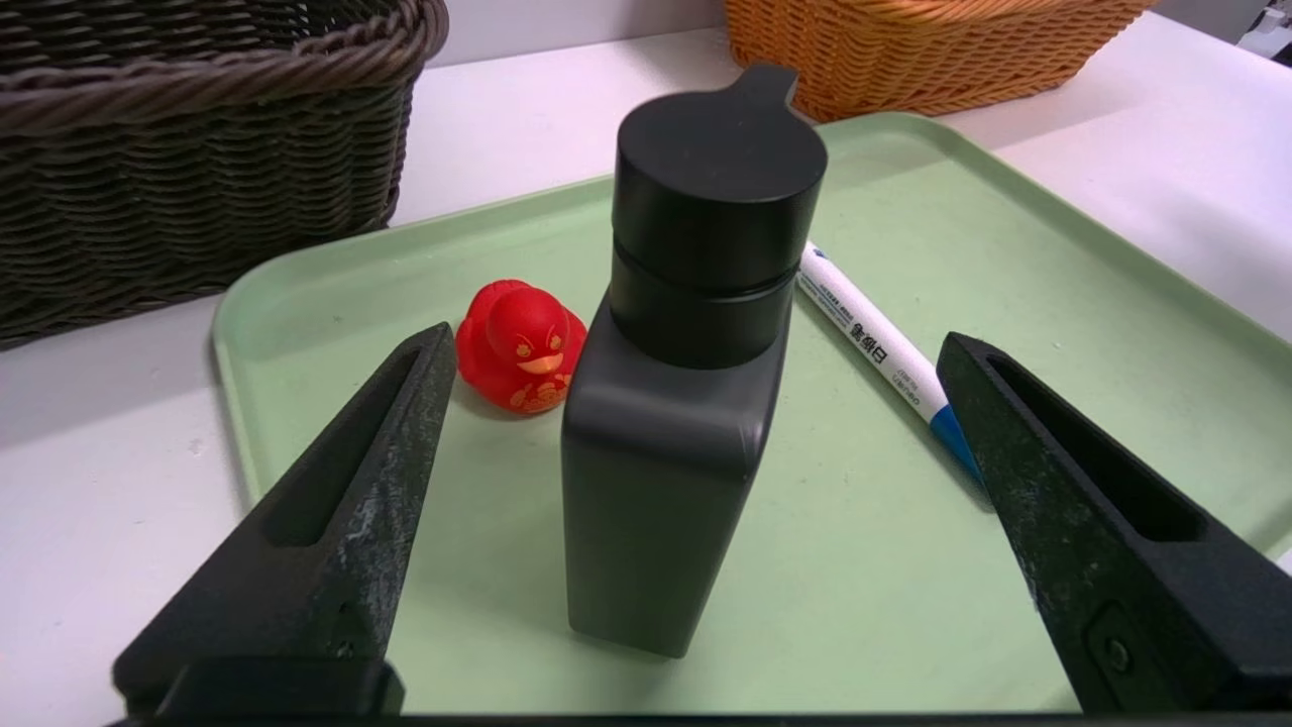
1. Could you tell me the width of the black cap at (720, 170)?
[1] 62 millimetres
[2] 33 millimetres
[3] 17 millimetres
[4] 116 millimetres
2
2. What's the depth of the small red rubber duck at (518, 341) in this frame?
[1] 205 millimetres
[2] 808 millimetres
[3] 407 millimetres
1
3. Tell me the distance from the viewpoint to the black cap at (720, 170).
[1] 89 millimetres
[2] 58 millimetres
1
4. Please give distance of the green tray at (872, 617) from the dark basket at (204, 114).
[1] 427 millimetres
[2] 238 millimetres
[3] 765 millimetres
2
